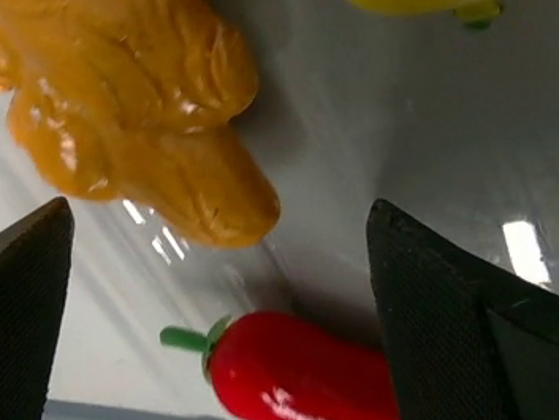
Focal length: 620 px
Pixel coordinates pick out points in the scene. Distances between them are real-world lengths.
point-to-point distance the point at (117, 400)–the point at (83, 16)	20.8 cm.
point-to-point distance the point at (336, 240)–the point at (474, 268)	6.7 cm.
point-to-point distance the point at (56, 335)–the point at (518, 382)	9.8 cm.
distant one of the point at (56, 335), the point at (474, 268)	The point at (56, 335).
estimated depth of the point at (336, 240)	17.0 cm.
